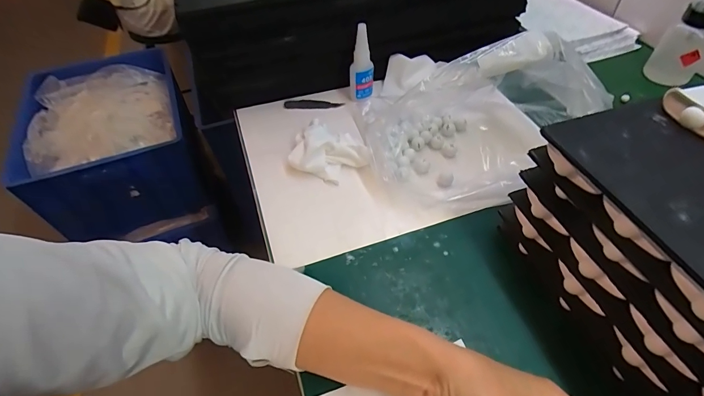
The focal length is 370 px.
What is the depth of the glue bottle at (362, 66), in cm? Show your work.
Opposite edges: (362, 22), (362, 101)
Physical span parallel to the image plane: about 10.5 cm
Span in the image = 101 - 22 = 79 px
Distance from the camera = focal length * physical span / span in the image = 370 * 10.5 / 79 = 49.2 cm
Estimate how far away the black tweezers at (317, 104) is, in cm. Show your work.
Opposite edges: (283, 104), (344, 104)
Physical span parallel to the image plane: about 8.4 cm
Span in the image = 344 - 283 = 61 px
Distance from the camera = focal length * physical span / span in the image = 370 * 8.4 / 61 = 51.0 cm
